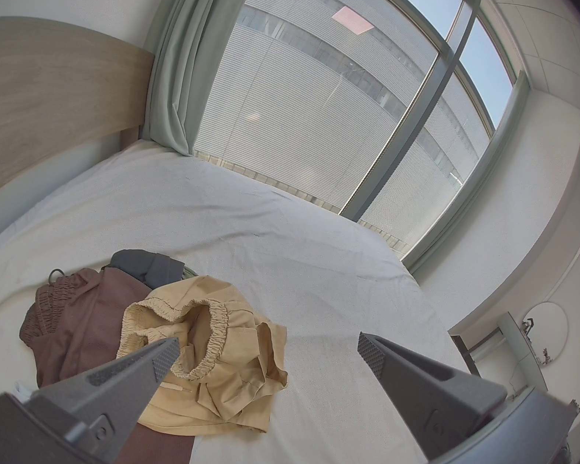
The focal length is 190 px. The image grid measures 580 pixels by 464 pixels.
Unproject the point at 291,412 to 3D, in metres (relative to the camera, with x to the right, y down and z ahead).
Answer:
(0.014, 0.338, 0.273)

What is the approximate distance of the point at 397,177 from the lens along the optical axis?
1.458 m

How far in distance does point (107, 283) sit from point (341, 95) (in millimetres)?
1486

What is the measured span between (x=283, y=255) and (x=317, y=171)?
3.081 ft

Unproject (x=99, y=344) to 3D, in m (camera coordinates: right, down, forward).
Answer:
(-0.253, 0.151, 0.154)

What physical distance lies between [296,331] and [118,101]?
3.531 ft

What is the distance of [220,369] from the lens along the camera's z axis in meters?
0.204

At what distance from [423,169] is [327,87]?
104.3 centimetres

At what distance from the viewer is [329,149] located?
4.329 feet

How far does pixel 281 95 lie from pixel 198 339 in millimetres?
1300

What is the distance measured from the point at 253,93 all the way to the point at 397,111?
105.4cm

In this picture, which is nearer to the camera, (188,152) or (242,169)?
(188,152)

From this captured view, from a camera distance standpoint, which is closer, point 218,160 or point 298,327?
point 298,327

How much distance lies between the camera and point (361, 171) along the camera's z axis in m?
1.469

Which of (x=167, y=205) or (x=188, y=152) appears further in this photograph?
(x=188, y=152)

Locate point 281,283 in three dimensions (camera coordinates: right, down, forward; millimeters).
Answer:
(-23, 149, 542)

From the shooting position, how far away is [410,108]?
1.213 m

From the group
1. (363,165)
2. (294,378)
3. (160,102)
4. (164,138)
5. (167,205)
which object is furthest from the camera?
(363,165)

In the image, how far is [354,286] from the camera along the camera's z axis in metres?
0.745

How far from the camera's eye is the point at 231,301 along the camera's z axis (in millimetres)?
282

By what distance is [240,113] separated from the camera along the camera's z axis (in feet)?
3.461

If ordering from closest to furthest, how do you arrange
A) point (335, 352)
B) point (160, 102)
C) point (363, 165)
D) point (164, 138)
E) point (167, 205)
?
point (335, 352) → point (167, 205) → point (160, 102) → point (164, 138) → point (363, 165)

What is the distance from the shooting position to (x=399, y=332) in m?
0.645
